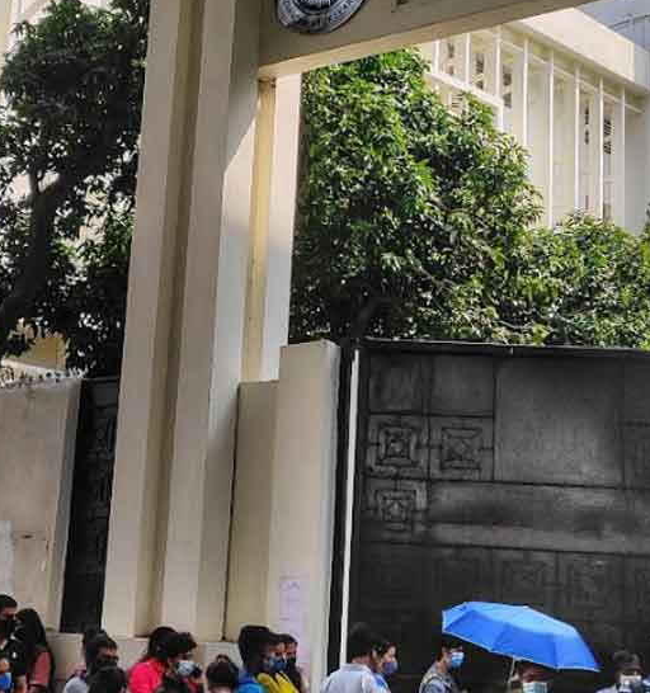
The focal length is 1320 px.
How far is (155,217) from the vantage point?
941 cm

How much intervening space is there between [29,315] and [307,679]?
845cm

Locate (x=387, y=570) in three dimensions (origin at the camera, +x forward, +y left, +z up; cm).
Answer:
(874, -42, -149)

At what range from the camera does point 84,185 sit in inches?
634

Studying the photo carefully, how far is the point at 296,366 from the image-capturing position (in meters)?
8.85

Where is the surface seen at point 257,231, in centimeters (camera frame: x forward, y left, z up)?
(977, 50, 84)

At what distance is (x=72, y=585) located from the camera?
10016 mm

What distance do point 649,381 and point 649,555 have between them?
116cm

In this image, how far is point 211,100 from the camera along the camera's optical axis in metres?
9.40

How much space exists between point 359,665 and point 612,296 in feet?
48.6

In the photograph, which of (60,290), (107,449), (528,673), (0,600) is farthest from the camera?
(60,290)

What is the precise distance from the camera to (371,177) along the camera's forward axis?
52.2ft

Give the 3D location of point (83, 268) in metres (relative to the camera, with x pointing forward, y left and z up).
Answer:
(15.96, 2.92, 0.94)

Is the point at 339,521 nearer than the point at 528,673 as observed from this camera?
No

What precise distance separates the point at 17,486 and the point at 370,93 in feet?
26.2

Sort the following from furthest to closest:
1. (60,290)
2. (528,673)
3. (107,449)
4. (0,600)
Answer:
(60,290) → (107,449) → (0,600) → (528,673)

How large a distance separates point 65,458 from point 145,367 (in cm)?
139

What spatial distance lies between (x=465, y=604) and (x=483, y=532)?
0.70 metres

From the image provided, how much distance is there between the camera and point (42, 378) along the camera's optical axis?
10818 millimetres

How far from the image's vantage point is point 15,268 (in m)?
16.1

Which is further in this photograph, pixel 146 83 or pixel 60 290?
pixel 60 290

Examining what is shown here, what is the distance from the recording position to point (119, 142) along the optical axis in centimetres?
1589
